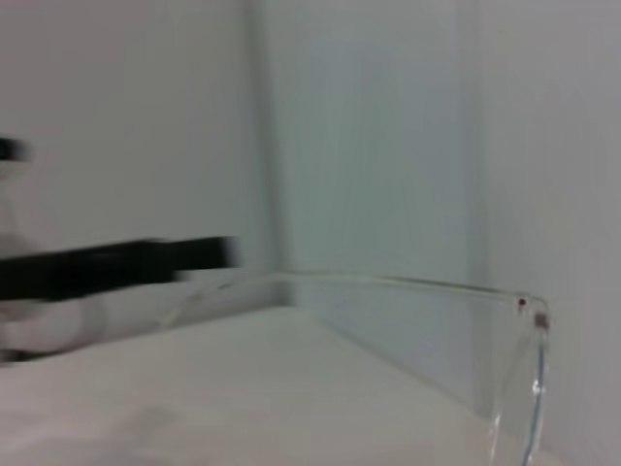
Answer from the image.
Find the distance between the point at 542,357 and the point at 8,116. Answer in centimeters. Answer: 60.5 centimetres.
Would you say the point at 542,357 is behind the point at 289,41, depth-wise, from the camera's view? Reply YES or NO. Answer: NO.
How far away does the point at 229,281 sit from the point where this was shot, in centimeters? Answer: 85.7 centimetres.
Which is nearer to the camera, would you say: the point at 376,332 or the point at 526,316? Answer: The point at 526,316.
